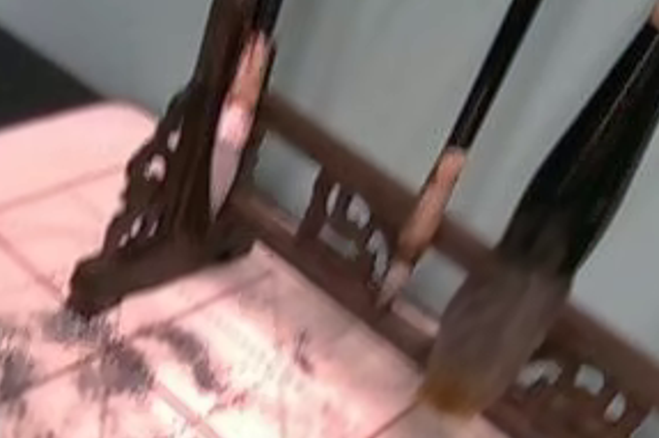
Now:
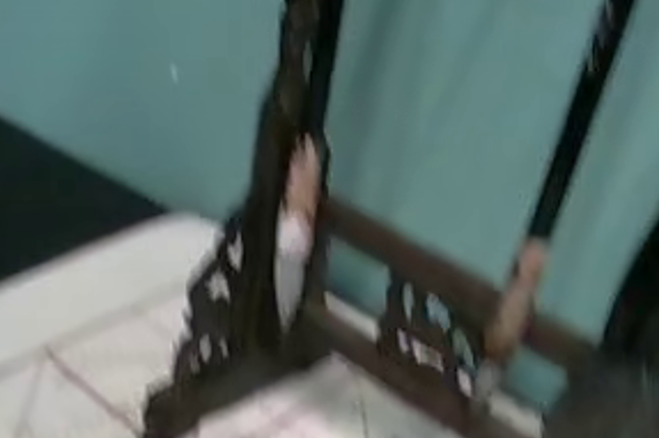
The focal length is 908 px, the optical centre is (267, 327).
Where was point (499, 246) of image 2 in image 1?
[421, 152]
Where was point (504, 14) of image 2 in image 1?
out of view
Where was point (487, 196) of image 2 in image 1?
[412, 114]
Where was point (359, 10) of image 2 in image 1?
out of view
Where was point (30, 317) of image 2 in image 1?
out of view
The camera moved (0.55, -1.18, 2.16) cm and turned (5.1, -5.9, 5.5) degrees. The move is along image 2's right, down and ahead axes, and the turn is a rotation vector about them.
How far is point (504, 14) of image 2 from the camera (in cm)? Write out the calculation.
Same point in image 1: out of view, so can't triangulate
Estimated depth ≈ 35.2 cm
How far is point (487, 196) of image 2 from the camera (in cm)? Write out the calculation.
Same point in image 1: (412, 114)
Lens distortion: small
Without the rotation = (412, 114) rotated by (-5.1, 5.9, -5.5) degrees = (489, 177)
Parallax in y = 177 − 196 = -19 px
Pixels from centre = 177 − 327 = -150 px
Depth = (focal length × move down − pixels from centre × move ahead) / parallax = (908 × (-1.18) − (-150) × 2.16) / (-19) = (-1071.44 − (-324)) / (-19) = -747.44 / (-19) = 39.3 cm
